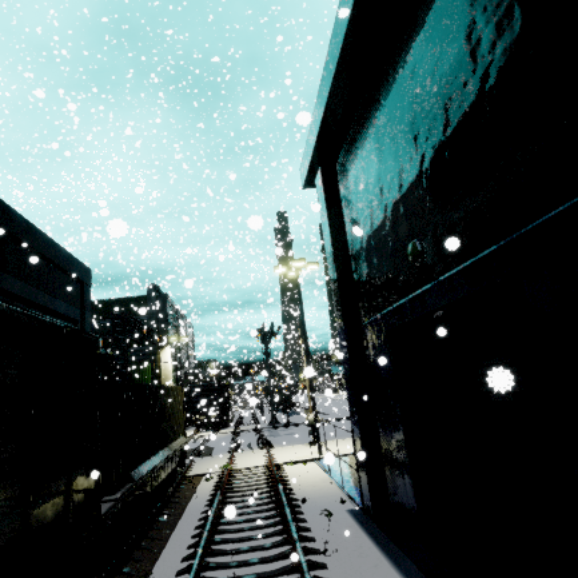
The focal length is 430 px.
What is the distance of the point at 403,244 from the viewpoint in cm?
857

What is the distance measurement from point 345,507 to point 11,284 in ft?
44.9

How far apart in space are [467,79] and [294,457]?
64.0ft

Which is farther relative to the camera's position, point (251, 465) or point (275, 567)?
point (251, 465)

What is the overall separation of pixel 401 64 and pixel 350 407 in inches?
342

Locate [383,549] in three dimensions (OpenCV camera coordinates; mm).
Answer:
(2025, 5577, 9242)

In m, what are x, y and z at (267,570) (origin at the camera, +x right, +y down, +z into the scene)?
(-0.43, 5.61, 8.53)

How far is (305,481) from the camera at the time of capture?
54.5 feet

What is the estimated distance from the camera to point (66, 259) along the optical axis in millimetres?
19871

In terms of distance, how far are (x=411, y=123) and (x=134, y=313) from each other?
142ft

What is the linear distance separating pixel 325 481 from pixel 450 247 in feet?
44.8

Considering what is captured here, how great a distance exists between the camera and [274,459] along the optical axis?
21.4 m

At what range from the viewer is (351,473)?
1688cm

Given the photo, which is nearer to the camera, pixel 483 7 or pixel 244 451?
pixel 483 7

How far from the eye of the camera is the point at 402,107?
26.3ft

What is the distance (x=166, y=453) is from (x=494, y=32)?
1586 cm

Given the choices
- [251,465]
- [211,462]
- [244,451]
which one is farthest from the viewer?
[244,451]

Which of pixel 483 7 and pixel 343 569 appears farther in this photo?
pixel 343 569

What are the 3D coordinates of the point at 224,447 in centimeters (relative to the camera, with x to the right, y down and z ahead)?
(-440, 1090, 2927)

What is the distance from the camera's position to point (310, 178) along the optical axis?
545 inches

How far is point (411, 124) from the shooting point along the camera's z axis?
769 cm

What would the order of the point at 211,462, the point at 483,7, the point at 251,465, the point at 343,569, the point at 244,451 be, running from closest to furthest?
the point at 483,7 < the point at 343,569 < the point at 251,465 < the point at 211,462 < the point at 244,451

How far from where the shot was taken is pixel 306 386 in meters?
25.9
